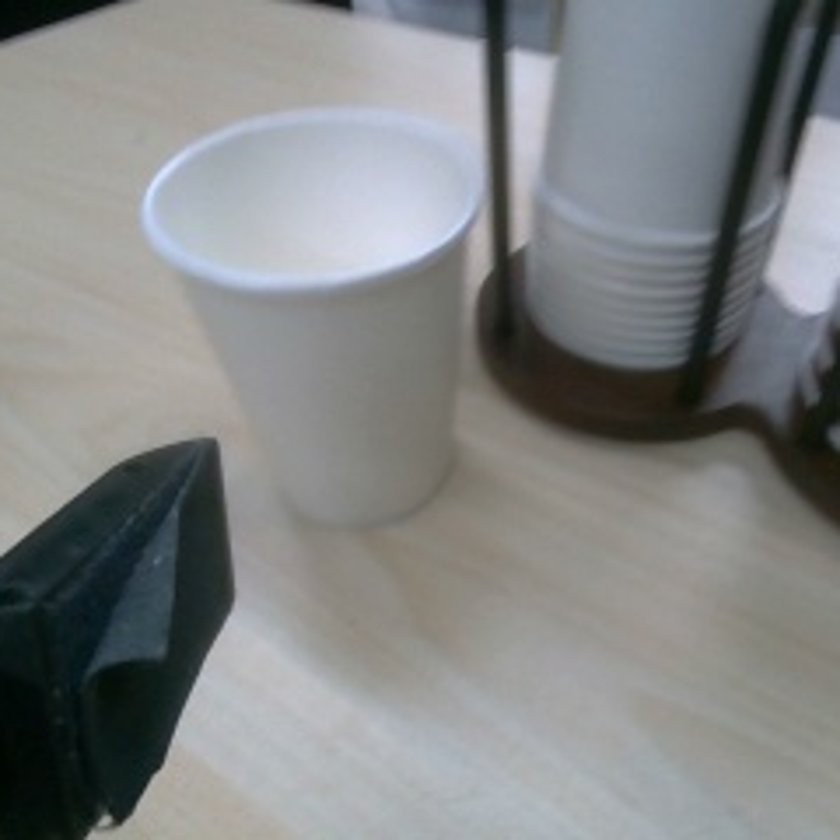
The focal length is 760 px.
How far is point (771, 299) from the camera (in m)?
0.265
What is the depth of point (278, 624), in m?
0.195
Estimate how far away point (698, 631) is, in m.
0.190
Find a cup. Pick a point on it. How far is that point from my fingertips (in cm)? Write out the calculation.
Where the fingertips would meet: at (538, 464), depth: about 11.2 cm
Cup: at (323, 299), depth: about 14.6 cm
Forward = object depth - fingertip depth = 14.6 - 11.2 = 3.4 cm
Right of the fingertips: about -3.8 cm
Down from the fingertips: about -3.0 cm
Straight-line distance = sqrt(forward^2 + right^2 + down^2) = sqrt(3.4^2 + (-3.8)^2 + (-3.0)^2) = 5.9 cm
